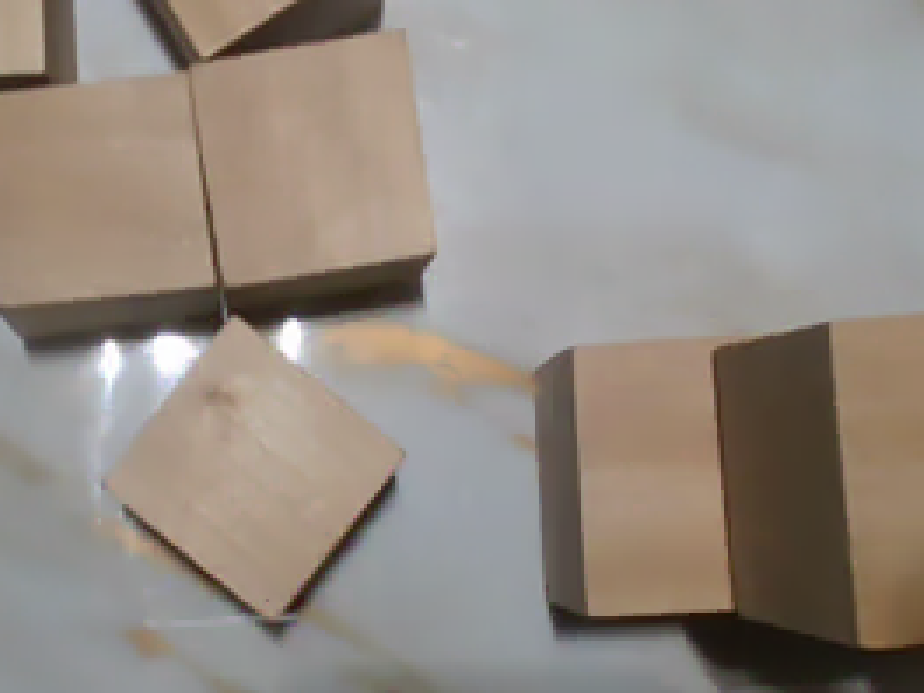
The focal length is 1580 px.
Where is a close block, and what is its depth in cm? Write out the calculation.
Position in the image: (257, 467)
Opposite edges: (168, 402), (340, 539)
Apparent span = sqrt((340 - 168)^2 + (539 - 402)^2) = 220 px
True span: about 4.8 cm
Depth = focal length * true span / apparent span = 1580 * 4.8 / 220 = 34.5 cm
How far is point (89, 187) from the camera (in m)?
0.34
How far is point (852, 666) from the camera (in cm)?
38.6
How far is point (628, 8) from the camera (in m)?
0.38
